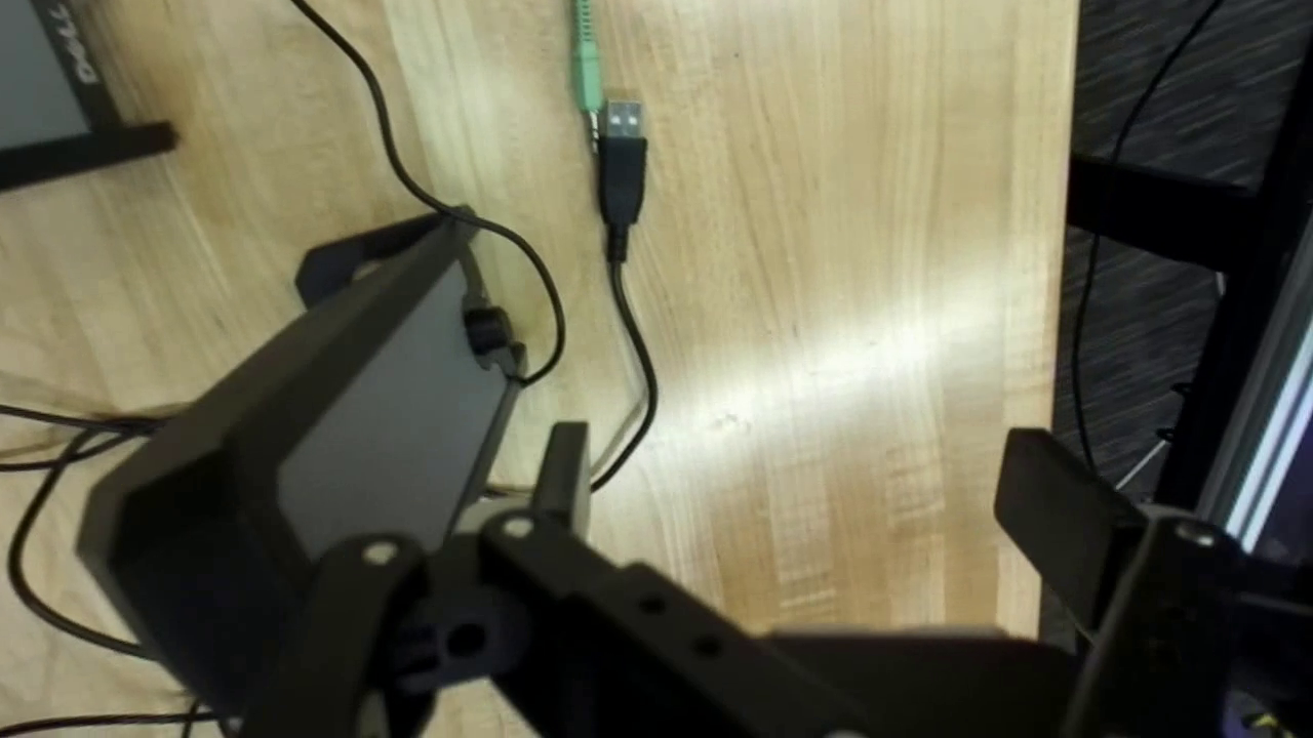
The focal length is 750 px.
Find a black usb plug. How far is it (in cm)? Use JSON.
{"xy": [622, 147], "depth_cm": 25.5}
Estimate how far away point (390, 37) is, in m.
0.24
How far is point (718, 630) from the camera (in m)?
0.09
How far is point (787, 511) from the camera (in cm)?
33.4
